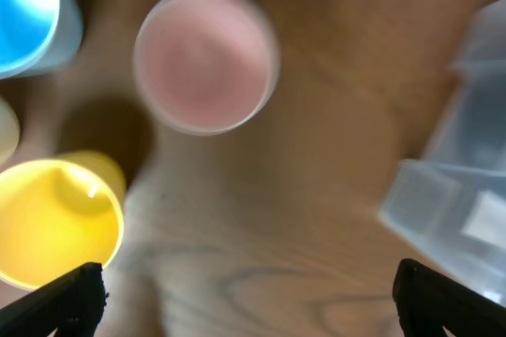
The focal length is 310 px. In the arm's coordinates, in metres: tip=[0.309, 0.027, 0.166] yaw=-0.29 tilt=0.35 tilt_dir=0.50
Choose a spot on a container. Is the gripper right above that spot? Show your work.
Container: pixel (8, 37)
Where the gripper would land: (191, 164)
Offset right in the picture ~ -0.127 m
Offset up in the picture ~ 0.099 m
Picture right, in the arm's axes = (cos(yaw), sin(yaw)) = (cos(-0.29), sin(-0.29)) = (0.958, -0.286)
Picture up, in the arm's axes = (-sin(yaw), cos(yaw)) = (0.286, 0.958)
Move = offset right * picture right + offset up * picture up = -0.127 * (0.958, -0.286) + 0.099 * (0.286, 0.958) = (-0.093, 0.131) m
New position = tip + move = (0.309, 0.027) + (-0.093, 0.131) = (0.216, 0.158) m
Length of the move = sqrt((-0.093)**2 + 0.131**2) = 0.161 m
Lined up (within 0.02 m)? 0.161 >= 0.02, so no
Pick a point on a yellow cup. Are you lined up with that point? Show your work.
Yellow cup: pixel (48, 224)
Where the gripper would land: (191, 164)
Offset right in the picture ~ -0.108 m
Offset up in the picture ~ -0.033 m
Picture right, in the arm's axes = (cos(yaw), sin(yaw)) = (cos(-0.29), sin(-0.29)) = (0.958, -0.286)
Picture up, in the arm's axes = (-sin(yaw), cos(yaw)) = (0.286, 0.958)
Move = offset right * picture right + offset up * picture up = -0.108 * (0.958, -0.286) + (-0.033) * (0.286, 0.958) = (-0.113, -0.001) m
New position = tip + move = (0.309, 0.027) + (-0.113, -0.001) = (0.196, 0.026) m
Length of the move = sqrt((-0.113)**2 + (-0.001)**2) = 0.113 m
Lined up (within 0.02 m)? 0.113 >= 0.02, so no
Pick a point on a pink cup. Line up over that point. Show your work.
Pink cup: pixel (206, 62)
Where the gripper would land: (191, 164)
Offset right in the picture ~ 0.015 m
Offset up in the picture ~ 0.087 m
Picture right, in the arm's axes = (cos(yaw), sin(yaw)) = (cos(-0.29), sin(-0.29)) = (0.958, -0.286)
Picture up, in the arm's axes = (-sin(yaw), cos(yaw)) = (0.286, 0.958)
Move = offset right * picture right + offset up * picture up = 0.015 * (0.958, -0.286) + 0.087 * (0.286, 0.958) = (0.039, 0.079) m
New position = tip + move = (0.309, 0.027) + (0.039, 0.079) = (0.348, 0.106) m
Length of the move = sqrt(0.039**2 + 0.079**2) = 0.088 m
Lined up before the move (within 0.02 m)? 0.088 >= 0.02, so no
